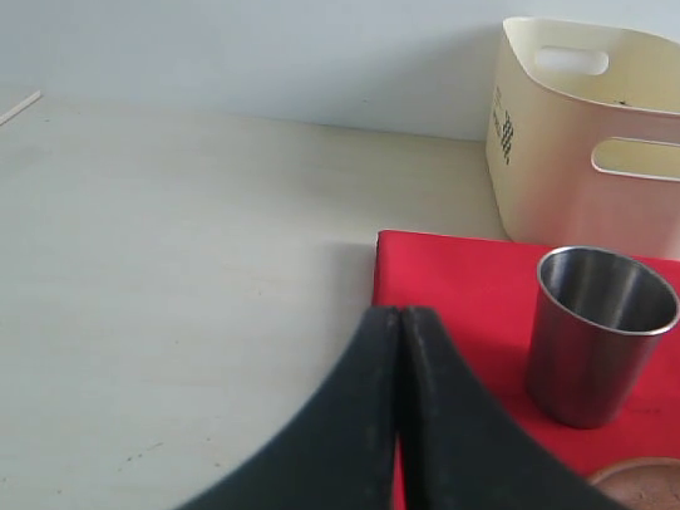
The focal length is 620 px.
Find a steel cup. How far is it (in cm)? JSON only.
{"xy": [602, 336], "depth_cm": 30.5}
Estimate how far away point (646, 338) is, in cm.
30.5
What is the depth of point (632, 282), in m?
0.35
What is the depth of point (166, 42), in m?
0.64
